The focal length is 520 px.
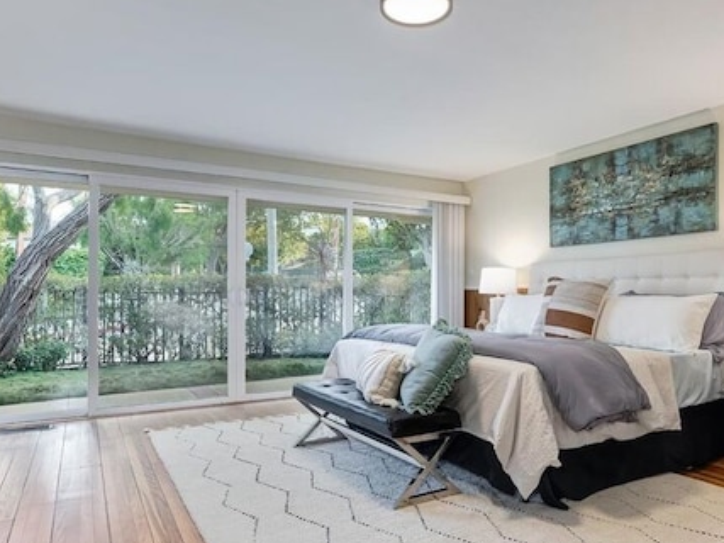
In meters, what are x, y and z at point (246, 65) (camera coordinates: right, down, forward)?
(-0.66, -1.20, 3.16)

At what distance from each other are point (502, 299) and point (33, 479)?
154 inches

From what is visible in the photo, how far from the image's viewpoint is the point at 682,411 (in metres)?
2.83

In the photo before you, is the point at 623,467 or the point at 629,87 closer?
the point at 623,467

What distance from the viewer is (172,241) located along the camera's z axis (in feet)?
15.8

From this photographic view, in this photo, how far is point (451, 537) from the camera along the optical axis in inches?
80.8

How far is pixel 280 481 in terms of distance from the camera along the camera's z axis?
275 cm

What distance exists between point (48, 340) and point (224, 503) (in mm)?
2889

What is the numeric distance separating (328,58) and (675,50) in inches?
75.8

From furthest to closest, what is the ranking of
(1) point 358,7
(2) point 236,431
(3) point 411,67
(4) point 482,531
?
(2) point 236,431 > (3) point 411,67 > (1) point 358,7 > (4) point 482,531

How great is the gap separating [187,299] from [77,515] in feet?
8.48

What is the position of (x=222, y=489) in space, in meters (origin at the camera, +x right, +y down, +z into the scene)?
(-0.72, 1.14, 2.66)

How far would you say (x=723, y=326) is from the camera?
3.17 meters

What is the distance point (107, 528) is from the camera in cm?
224

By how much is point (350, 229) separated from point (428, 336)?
2.82 meters

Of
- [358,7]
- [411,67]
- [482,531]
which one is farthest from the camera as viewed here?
[411,67]

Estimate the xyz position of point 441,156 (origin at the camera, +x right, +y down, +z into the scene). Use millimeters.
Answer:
(796, -1112, 5129)

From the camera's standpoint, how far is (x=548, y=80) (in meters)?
3.28

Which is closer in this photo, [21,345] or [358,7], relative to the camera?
[358,7]

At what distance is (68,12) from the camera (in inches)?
103

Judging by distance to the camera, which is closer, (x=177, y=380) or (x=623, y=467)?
(x=623, y=467)

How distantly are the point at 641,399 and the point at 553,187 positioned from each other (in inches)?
114

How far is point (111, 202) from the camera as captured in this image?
4.56 meters
